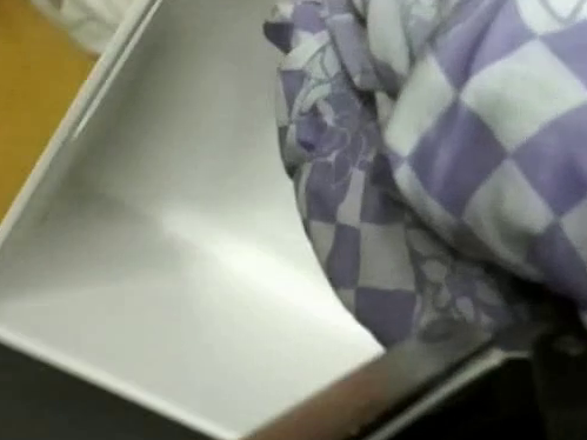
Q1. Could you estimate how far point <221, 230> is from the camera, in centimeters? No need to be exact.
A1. 62

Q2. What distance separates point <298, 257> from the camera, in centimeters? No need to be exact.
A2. 62

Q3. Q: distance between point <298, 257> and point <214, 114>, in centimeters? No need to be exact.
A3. 12

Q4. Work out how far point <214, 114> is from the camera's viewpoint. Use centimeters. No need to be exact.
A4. 58

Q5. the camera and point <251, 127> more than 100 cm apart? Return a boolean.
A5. false

